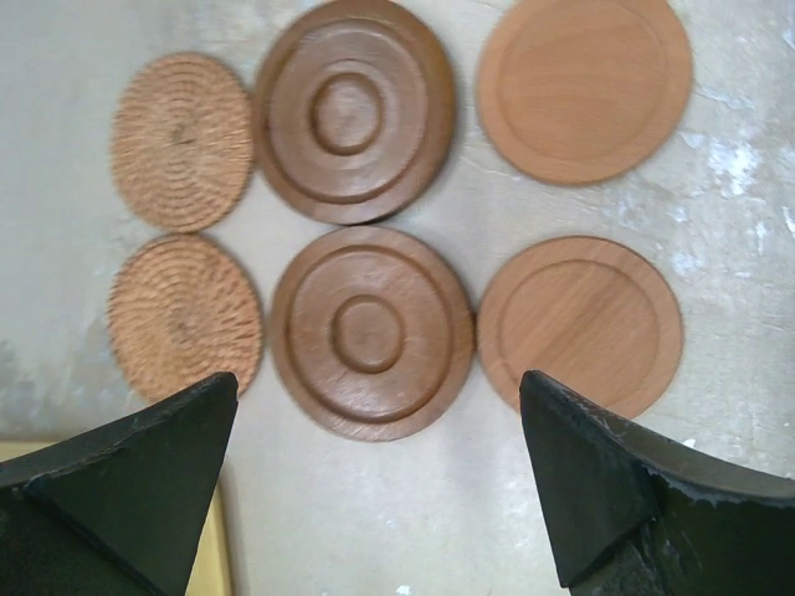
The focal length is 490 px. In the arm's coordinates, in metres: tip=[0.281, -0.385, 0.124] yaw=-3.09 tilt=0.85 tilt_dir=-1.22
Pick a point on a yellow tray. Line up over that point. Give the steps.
Yellow tray: at (211, 565)
Spot straight below the gripper: (444, 348)
Offset right in the picture ≈ -0.145 m
Offset up in the picture ≈ -0.138 m
Picture right, in the arm's axes = (cos(yaw), sin(yaw)) = (cos(-3.09), sin(-3.09)) = (-0.999, -0.052)
Picture up, in the arm's axes = (-sin(yaw), cos(yaw)) = (0.052, -0.999)
Move = offset right × picture right + offset up × picture up = -0.145 × (-0.999, -0.052) + (-0.138) × (0.052, -0.999) = (0.138, 0.145) m
Goal = tip + move = (0.281, -0.385) + (0.138, 0.145) = (0.419, -0.240) m
Length of the move = √(0.138² + 0.145²) = 0.200 m
Lined up already (within 0.02 m)? 0.200 ≥ 0.02, so no
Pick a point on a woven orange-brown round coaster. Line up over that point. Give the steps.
Woven orange-brown round coaster: at (180, 148)
Spot straight below the gripper: (444, 348)
Offset right in the picture ≈ -0.151 m
Offset up in the picture ≈ 0.108 m
Picture right, in the arm's axes = (cos(yaw), sin(yaw)) = (cos(-3.09), sin(-3.09)) = (-0.999, -0.052)
Picture up, in the arm's axes = (-sin(yaw), cos(yaw)) = (0.052, -0.999)
Move = offset right × picture right + offset up × picture up = -0.151 × (-0.999, -0.052) + 0.108 × (0.052, -0.999) = (0.156, -0.100) m
Goal = tip + move = (0.281, -0.385) + (0.156, -0.100) = (0.437, -0.485) m
Length of the move = √(0.156² + (-0.100)²) = 0.185 m
Lined up already (within 0.02 m)? 0.185 ≥ 0.02, so no
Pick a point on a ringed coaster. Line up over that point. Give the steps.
Ringed coaster: at (354, 92)
Spot straight below the gripper: (444, 348)
Offset right in the picture ≈ -0.045 m
Offset up in the picture ≈ 0.126 m
Picture right, in the arm's axes = (cos(yaw), sin(yaw)) = (cos(-3.09), sin(-3.09)) = (-0.999, -0.052)
Picture up, in the arm's axes = (-sin(yaw), cos(yaw)) = (0.052, -0.999)
Move = offset right × picture right + offset up × picture up = -0.045 × (-0.999, -0.052) + 0.126 × (0.052, -0.999) = (0.052, -0.124) m
Goal = tip + move = (0.281, -0.385) + (0.052, -0.124) = (0.333, -0.509) m
Length of the move = √(0.052² + (-0.124)²) = 0.134 m
Lined up already (within 0.02 m)? 0.134 ≥ 0.02, so no
